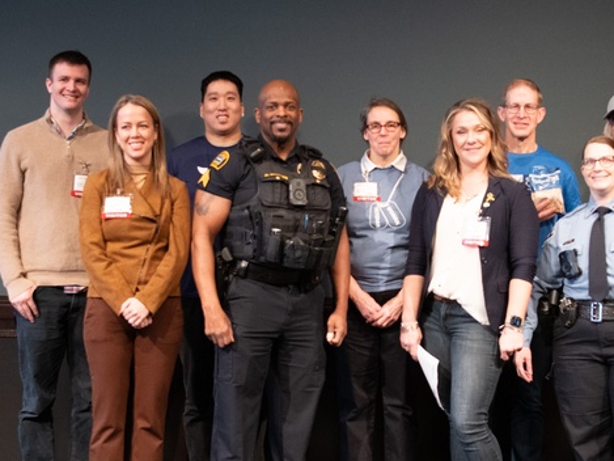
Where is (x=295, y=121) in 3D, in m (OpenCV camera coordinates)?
(-0.04, -0.41, 3.43)

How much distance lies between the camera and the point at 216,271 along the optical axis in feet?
11.9

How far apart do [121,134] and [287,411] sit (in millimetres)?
1190

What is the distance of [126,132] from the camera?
338 cm

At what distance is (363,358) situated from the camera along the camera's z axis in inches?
141

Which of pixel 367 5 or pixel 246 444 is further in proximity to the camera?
pixel 367 5

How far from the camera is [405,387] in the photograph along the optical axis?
3594 mm

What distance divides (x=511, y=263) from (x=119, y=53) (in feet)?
7.44

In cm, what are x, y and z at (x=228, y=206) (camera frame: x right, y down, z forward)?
(-28, -9, 337)

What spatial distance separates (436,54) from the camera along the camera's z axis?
4468mm

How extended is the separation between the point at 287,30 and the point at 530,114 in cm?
133

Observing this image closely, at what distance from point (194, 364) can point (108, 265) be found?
0.71m

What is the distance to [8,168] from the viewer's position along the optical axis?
3865 millimetres

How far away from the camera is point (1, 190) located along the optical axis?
3.86 meters

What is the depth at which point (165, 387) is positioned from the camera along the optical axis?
3406 mm

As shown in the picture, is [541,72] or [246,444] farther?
[541,72]

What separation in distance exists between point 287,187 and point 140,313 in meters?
0.68

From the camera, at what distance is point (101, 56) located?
4527 mm

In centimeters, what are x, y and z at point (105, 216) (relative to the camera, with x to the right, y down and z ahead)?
(-73, -5, 337)

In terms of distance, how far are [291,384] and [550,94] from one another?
2019mm

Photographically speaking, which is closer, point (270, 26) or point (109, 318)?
point (109, 318)
